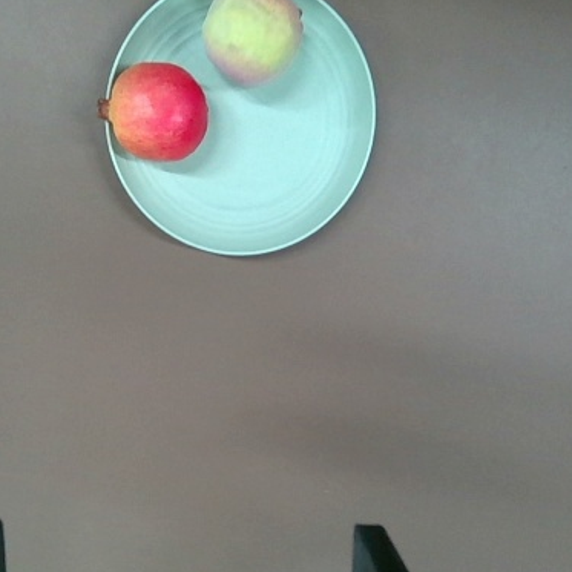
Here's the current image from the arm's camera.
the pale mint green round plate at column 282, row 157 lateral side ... right
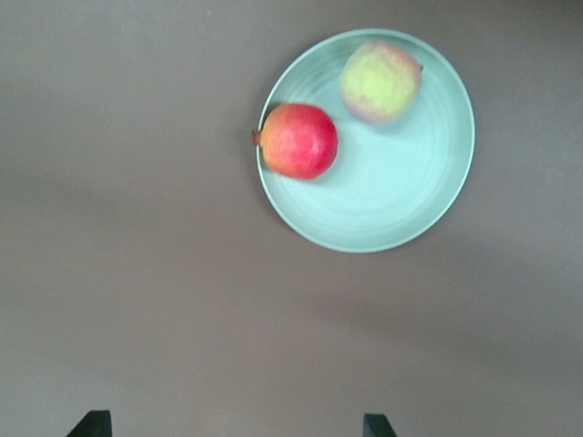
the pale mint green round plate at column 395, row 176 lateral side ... right
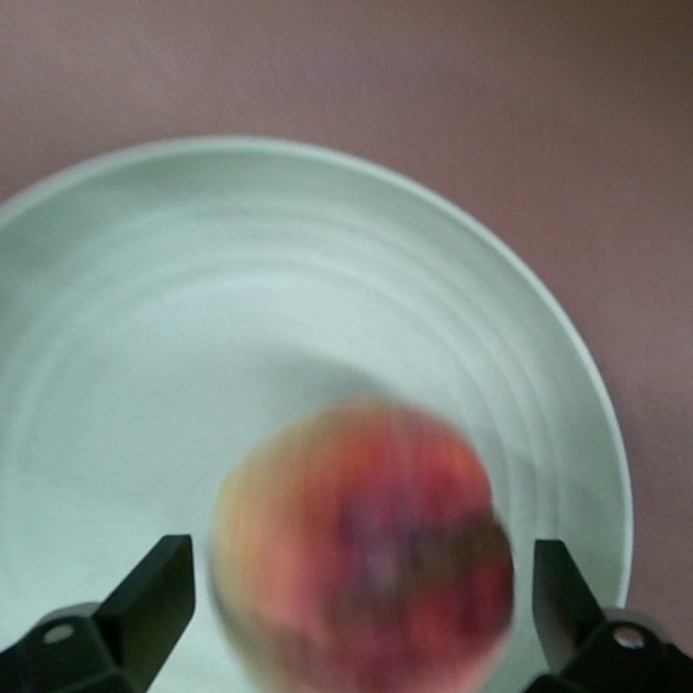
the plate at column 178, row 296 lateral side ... left
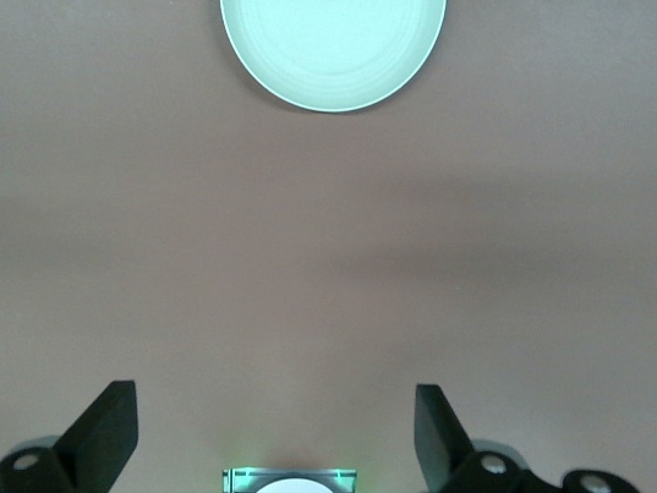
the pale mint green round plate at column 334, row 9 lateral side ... right
